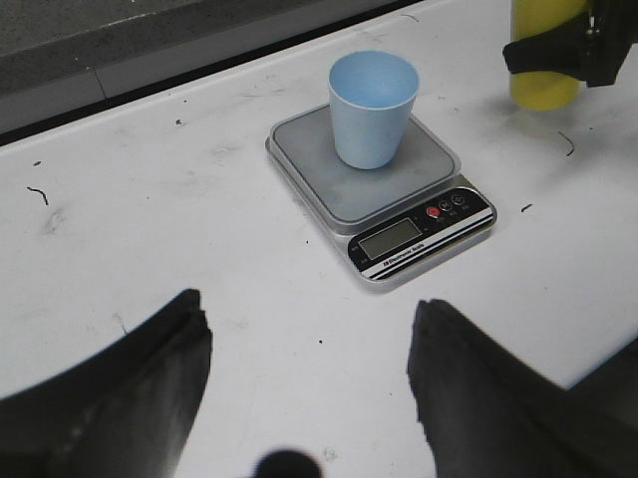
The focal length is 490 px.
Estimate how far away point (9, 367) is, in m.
0.374
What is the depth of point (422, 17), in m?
0.677
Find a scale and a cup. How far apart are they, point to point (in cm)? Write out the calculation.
Scale: pixel (400, 218), depth ≈ 43.6 cm
Cup: pixel (373, 82), depth ≈ 43.7 cm
Difference across the image ≈ 12.4 cm
Depth difference = 43.7 - 43.6 = 0.1 cm
Distance = √(difference across the image² + depth difference²) = √(12.4² + 0.1²) = 12.4 cm
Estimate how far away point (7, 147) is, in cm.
51.7
